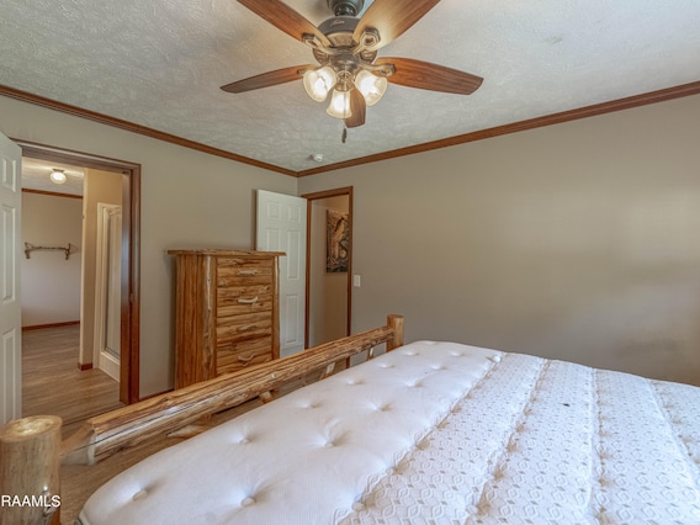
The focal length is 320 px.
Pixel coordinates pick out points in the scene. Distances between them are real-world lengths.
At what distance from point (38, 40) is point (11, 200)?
3.28 ft

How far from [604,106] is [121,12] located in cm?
288

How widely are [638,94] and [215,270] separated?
326 cm

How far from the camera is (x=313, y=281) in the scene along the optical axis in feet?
13.6

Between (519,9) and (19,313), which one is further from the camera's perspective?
(19,313)

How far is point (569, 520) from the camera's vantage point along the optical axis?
2.05 feet

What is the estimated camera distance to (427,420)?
1.01 m

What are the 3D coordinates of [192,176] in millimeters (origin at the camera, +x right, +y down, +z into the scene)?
(-1523, -828, 3065)

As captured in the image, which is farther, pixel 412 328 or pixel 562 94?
pixel 412 328

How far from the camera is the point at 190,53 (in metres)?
1.69

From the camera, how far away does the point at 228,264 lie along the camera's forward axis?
8.93ft

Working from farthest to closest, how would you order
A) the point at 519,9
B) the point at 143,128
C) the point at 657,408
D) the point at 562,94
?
the point at 143,128 > the point at 562,94 > the point at 519,9 > the point at 657,408

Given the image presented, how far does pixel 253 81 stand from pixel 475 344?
2.52 metres

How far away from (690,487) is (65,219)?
791cm

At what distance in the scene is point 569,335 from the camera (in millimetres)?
2361

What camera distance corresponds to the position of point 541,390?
1.29 m

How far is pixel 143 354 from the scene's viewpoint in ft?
9.07

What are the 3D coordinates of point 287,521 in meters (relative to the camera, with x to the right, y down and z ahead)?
(-0.12, 0.51, 0.62)

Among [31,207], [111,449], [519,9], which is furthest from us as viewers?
[31,207]

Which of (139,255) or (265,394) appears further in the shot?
(139,255)

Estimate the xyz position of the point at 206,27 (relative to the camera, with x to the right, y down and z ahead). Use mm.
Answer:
(-677, -1106, 1492)

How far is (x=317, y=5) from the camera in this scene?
1360mm

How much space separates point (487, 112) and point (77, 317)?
7351mm
